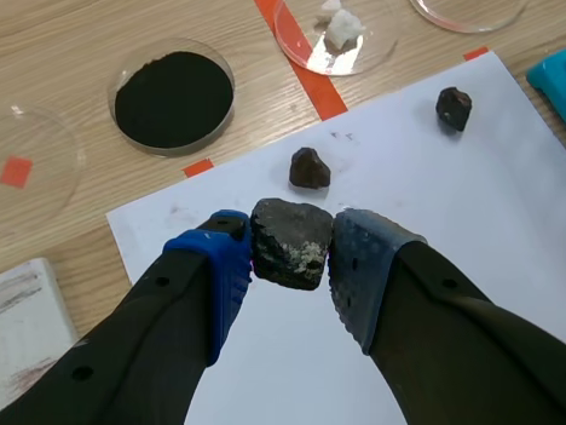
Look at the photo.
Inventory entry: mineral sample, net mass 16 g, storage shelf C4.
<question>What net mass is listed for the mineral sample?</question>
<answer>The listed net mass is 16 g.</answer>
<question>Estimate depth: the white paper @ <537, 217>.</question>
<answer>The camera sees the white paper @ <537, 217> at a depth of 313 millimeters.</answer>
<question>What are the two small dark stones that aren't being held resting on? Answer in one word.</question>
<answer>Paper</answer>
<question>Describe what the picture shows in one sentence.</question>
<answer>A gripper holds a dark grey stone-like chunk above a white sheet with two smaller dark stones on it, with clear round dishes around it on a wooden surface, one holding black powder and another holding white lumps.</answer>
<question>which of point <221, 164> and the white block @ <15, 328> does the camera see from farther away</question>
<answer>Comparing point <221, 164> with the white block @ <15, 328>, the object at greater depth is point <221, 164>.</answer>
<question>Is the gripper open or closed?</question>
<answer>Closed on an object</answer>
